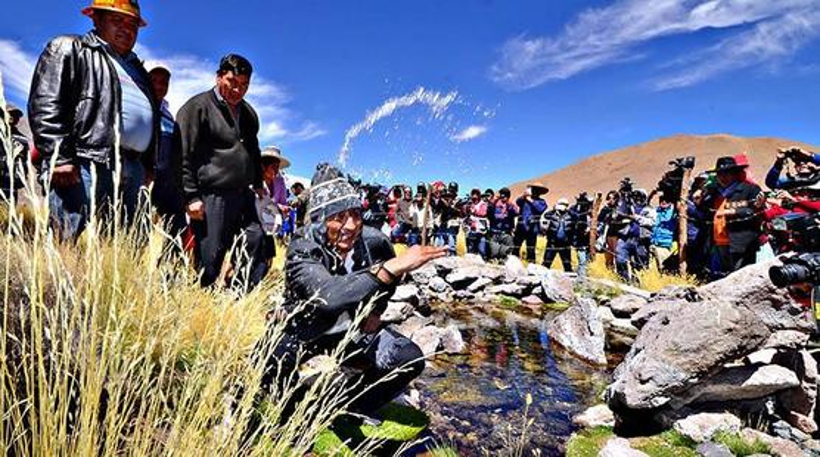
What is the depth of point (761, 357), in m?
4.029
